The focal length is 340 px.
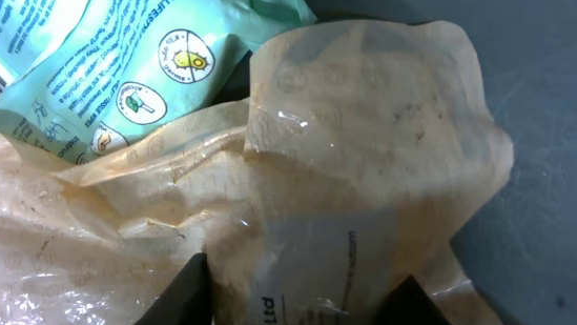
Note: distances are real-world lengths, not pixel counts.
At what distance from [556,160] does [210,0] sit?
0.087 m

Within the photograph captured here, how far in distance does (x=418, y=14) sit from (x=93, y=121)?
9.2 centimetres

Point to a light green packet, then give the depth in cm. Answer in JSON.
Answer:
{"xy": [119, 51], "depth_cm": 8.4}

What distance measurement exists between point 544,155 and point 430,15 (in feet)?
0.141

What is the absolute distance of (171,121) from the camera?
0.288 feet

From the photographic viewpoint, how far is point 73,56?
3.62 inches

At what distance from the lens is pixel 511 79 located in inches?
3.19

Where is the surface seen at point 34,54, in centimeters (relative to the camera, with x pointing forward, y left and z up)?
(9.6, 7.4, 3.2)

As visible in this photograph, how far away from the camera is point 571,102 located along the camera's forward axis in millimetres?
79

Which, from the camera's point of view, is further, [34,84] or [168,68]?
[34,84]

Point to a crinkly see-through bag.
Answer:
(361, 155)

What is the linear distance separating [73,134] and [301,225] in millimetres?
75

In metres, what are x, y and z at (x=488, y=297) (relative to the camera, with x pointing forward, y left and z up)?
(0.093, -0.053, -0.036)

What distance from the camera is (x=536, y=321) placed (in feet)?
0.297

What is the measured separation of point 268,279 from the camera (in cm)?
7.5

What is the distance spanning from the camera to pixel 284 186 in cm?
7.6

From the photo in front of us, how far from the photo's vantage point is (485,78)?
0.083 metres

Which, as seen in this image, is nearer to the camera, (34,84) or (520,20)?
(520,20)
